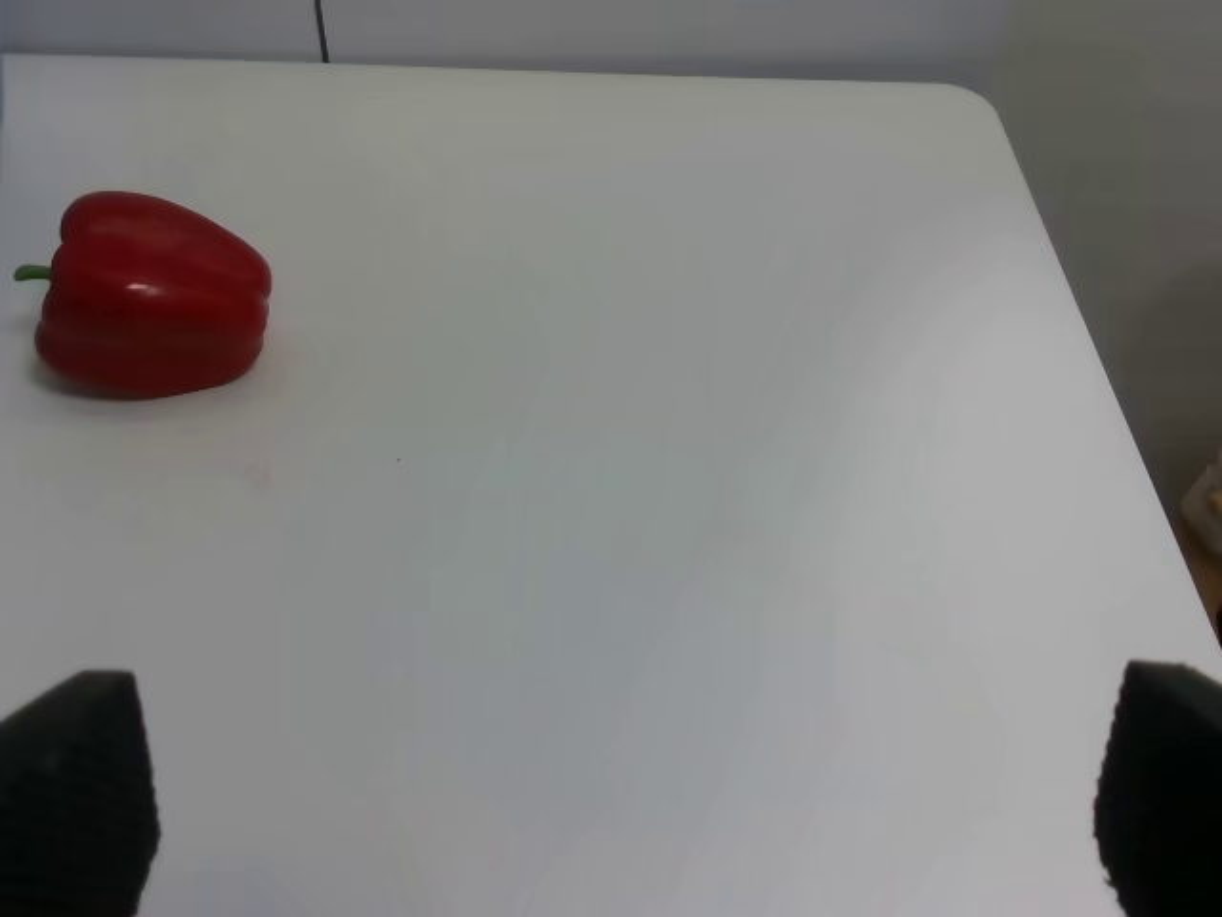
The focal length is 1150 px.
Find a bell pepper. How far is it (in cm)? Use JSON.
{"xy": [155, 306], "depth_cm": 45.6}
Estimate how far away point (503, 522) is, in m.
0.47
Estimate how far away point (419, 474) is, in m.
0.48
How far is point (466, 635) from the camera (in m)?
0.43
